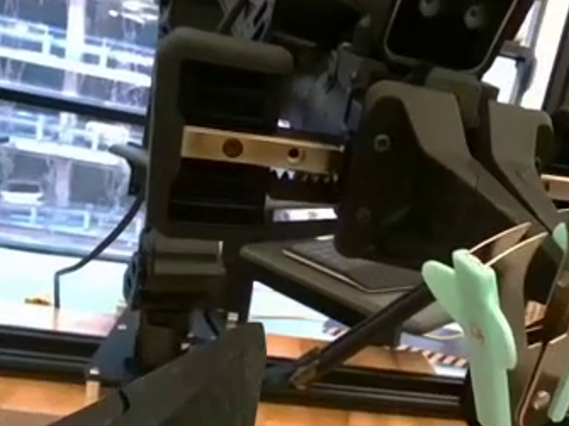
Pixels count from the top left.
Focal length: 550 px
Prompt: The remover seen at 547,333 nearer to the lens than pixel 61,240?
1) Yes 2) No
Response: 1

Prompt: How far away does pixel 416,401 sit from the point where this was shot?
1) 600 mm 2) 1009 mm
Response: 1

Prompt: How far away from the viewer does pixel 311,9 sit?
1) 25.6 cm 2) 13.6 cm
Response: 1

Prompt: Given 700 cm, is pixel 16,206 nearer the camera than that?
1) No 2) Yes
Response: 2

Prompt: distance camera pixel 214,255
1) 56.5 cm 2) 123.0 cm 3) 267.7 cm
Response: 1

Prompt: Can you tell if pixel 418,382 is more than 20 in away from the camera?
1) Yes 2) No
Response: 1

